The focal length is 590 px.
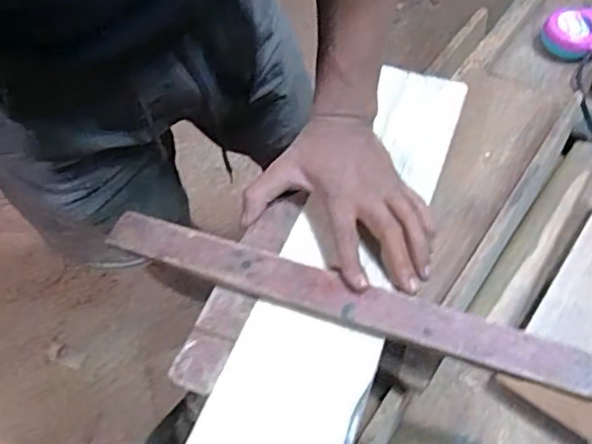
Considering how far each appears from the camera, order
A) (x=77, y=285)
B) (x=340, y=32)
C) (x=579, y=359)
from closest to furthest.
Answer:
(x=579, y=359)
(x=340, y=32)
(x=77, y=285)

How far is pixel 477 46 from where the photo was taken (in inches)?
28.90

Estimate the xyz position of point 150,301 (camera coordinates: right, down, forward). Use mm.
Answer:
(-305, 168, 1299)

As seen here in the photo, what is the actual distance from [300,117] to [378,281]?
40.1 cm

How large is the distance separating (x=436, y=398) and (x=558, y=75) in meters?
0.403

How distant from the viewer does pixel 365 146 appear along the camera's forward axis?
0.515m

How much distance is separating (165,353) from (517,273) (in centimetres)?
85.9

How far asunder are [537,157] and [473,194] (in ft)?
0.245

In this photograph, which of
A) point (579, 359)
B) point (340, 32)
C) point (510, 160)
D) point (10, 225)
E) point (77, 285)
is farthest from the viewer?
point (10, 225)

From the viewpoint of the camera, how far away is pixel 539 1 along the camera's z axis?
76.2 centimetres

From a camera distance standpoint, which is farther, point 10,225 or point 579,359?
point 10,225

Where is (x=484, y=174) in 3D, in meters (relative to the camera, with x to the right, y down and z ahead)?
(0.203, -0.051, 0.613)

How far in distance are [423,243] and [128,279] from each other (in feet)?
3.114

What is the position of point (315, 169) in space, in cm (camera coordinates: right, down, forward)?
(1.8, -4.6, 50.4)

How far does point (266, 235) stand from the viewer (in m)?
0.516

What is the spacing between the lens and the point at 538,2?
76.3cm

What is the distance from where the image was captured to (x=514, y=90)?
0.675 m

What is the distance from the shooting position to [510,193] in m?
0.556

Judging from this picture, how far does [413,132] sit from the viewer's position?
0.581m

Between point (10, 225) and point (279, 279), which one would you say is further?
point (10, 225)

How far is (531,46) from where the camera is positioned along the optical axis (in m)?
0.706

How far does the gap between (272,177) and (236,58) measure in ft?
0.570

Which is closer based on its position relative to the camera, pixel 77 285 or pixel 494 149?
pixel 494 149
